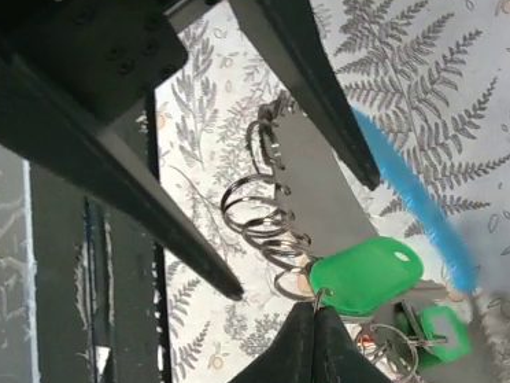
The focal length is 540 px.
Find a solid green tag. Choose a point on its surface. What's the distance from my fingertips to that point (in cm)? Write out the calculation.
Where the fingertips would meet: at (316, 317), depth ≈ 14.9 cm
Solid green tag: at (358, 279), depth ≈ 16.6 cm
Ahead = object depth - fingertip depth = 16.6 - 14.9 = 1.7 cm
Right of the fingertips ≈ 1.3 cm
Down from the fingertips ≈ -1.0 cm
Distance = √(ahead² + right² + down²) = √(1.7² + 1.3² + (-1.0)²) = 2.4 cm
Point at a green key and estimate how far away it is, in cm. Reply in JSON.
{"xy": [440, 323], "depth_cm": 19.1}
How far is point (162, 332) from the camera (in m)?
0.37
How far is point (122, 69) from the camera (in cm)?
16.8
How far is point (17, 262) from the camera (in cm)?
43.1
